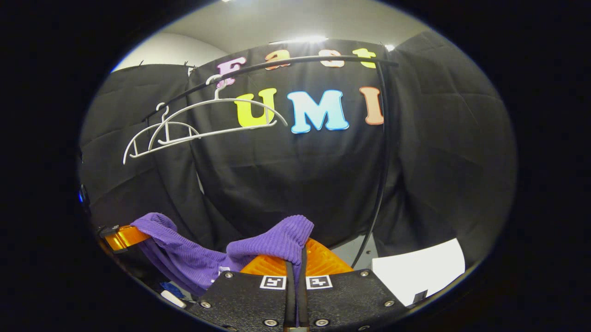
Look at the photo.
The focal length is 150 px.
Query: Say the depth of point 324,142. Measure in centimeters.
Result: It's 90cm away.
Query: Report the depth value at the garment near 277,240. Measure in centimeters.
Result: Close to 11cm.
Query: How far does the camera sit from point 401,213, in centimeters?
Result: 93cm, roughly.
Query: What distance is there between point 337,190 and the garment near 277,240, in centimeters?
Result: Somewhere around 93cm.
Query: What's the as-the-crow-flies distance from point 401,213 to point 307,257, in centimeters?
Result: It's about 123cm.
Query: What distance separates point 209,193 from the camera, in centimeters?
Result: It's about 105cm away.
